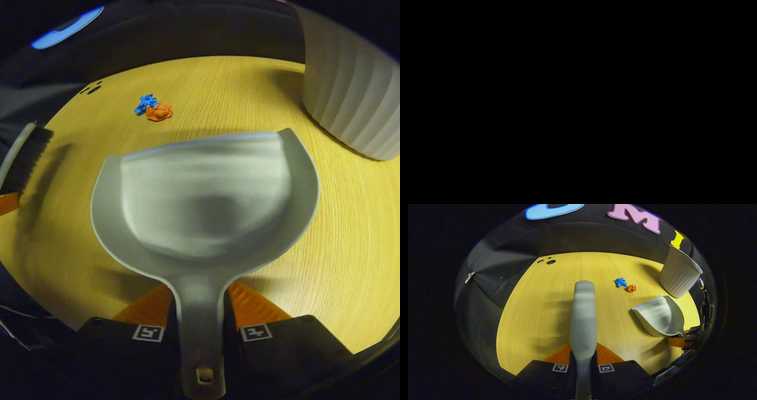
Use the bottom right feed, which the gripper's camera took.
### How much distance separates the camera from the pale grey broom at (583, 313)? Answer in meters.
About 0.121 m

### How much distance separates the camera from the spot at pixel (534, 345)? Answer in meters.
About 0.181 m

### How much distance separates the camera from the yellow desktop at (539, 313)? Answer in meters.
About 0.236 m

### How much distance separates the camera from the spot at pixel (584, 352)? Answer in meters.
About 0.096 m

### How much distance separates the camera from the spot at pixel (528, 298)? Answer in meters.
About 0.270 m

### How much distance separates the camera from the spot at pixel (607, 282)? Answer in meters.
About 0.299 m

